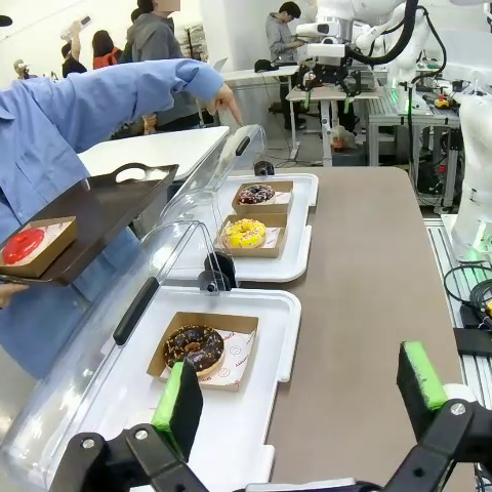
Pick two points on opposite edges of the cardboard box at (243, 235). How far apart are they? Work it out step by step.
Physical size ≈ 14.3 cm
Endpoints: (217, 235), (284, 235)
Size in the image = 284 - 217 = 67 px
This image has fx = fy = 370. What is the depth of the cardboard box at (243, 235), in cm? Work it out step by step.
Distance = focal length * physical size / size in the image = 370 * 14.3 / 67 = 79.0 cm
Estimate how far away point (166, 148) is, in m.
1.59
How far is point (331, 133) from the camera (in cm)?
269.8
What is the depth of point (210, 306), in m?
0.62
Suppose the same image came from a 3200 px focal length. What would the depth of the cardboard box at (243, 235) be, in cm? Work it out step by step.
Distance = focal length * physical size / size in the image = 3200 * 14.3 / 67 = 683.0 cm
